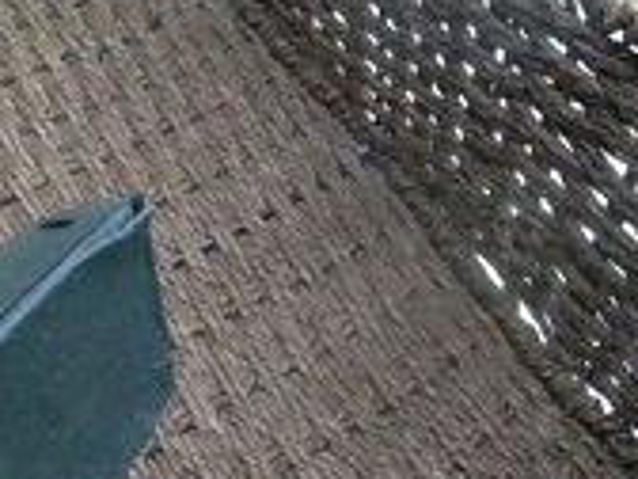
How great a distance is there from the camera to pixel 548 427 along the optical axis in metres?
0.231

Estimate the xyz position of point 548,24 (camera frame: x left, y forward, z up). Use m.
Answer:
(-0.053, 0.189, 0.049)

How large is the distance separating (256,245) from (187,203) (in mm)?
28

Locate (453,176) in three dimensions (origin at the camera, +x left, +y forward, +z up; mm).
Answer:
(-42, 254, 19)

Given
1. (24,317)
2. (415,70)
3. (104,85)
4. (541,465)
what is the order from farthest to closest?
1. (104,85)
2. (415,70)
3. (541,465)
4. (24,317)

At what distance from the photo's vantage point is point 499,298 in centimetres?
25.3

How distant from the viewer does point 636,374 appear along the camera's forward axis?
0.208 metres

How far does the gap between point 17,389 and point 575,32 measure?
0.485 ft

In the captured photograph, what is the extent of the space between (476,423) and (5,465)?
178mm

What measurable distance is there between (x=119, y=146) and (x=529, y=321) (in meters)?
0.151

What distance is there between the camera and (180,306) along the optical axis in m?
0.258

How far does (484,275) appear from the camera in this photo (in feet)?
0.845

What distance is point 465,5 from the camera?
214 millimetres

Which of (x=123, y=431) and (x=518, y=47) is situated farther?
(x=518, y=47)

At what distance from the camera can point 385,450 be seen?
0.746 feet

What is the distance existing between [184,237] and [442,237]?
8.3 centimetres

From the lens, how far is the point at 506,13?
201mm

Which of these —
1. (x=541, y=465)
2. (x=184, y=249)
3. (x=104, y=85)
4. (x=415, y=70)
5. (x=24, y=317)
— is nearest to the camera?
(x=24, y=317)

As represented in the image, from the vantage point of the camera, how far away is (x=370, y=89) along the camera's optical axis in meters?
0.279

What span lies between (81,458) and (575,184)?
15.0 cm

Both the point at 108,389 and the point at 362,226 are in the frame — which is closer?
the point at 108,389

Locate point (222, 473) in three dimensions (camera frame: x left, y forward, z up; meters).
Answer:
(0.026, 0.224, -0.063)
